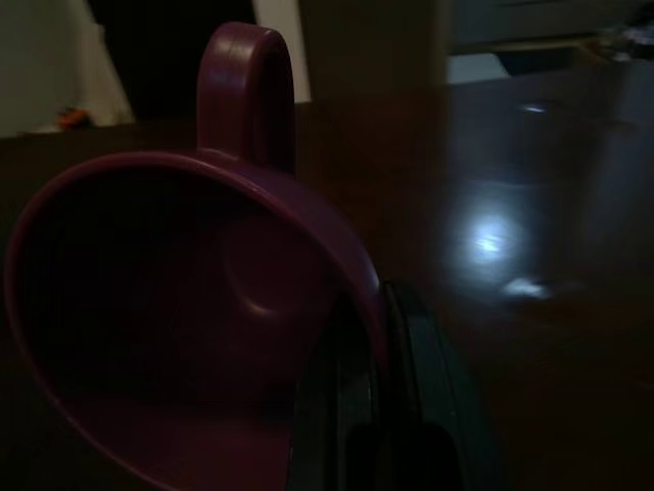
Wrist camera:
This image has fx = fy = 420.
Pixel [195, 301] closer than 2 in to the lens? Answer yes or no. no
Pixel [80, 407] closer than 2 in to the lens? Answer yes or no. no
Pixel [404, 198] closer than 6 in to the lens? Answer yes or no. no
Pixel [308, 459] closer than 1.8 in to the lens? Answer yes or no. no
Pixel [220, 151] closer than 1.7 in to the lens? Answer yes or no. no
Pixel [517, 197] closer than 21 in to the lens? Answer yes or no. yes
